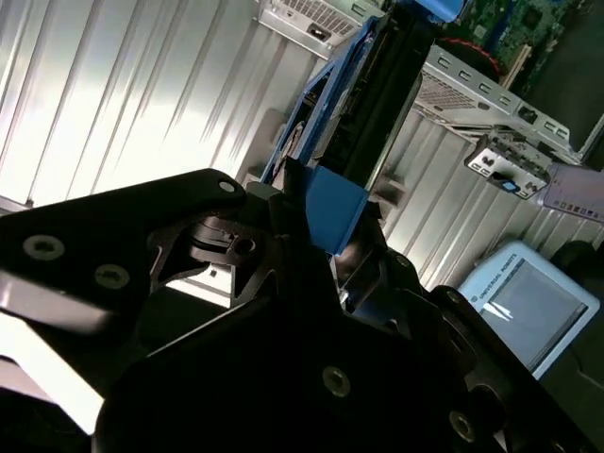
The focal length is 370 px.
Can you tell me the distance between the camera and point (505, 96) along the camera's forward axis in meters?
0.320

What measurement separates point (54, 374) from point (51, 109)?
0.468m

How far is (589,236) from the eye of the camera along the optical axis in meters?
0.584

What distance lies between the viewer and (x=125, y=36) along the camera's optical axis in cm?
41.6

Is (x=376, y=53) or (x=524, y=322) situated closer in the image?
(x=376, y=53)

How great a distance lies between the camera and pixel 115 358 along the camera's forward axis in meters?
0.064

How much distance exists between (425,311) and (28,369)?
0.284 ft

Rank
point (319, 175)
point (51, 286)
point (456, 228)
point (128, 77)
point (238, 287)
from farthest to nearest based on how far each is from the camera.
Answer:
point (456, 228) > point (128, 77) > point (319, 175) > point (238, 287) > point (51, 286)

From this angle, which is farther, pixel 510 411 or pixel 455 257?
pixel 455 257

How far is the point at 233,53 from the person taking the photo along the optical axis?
1.434 feet

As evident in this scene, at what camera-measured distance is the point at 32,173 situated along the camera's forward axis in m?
0.443

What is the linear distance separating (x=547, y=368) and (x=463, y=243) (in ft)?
0.848

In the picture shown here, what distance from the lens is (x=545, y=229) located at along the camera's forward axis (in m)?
0.567

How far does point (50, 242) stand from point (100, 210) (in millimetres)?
14

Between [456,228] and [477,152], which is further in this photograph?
[456,228]

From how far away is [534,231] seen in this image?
22.28 inches

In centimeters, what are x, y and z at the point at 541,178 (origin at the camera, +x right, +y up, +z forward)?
(25.5, 4.8, 39.3)

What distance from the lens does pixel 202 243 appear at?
0.347 ft

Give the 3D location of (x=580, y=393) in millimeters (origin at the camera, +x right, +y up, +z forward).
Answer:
(458, -275, 603)

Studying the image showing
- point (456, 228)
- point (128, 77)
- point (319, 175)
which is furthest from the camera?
point (456, 228)

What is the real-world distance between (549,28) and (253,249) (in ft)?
1.778

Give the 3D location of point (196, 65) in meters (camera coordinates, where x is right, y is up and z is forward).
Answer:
(-0.122, 0.187, 0.436)
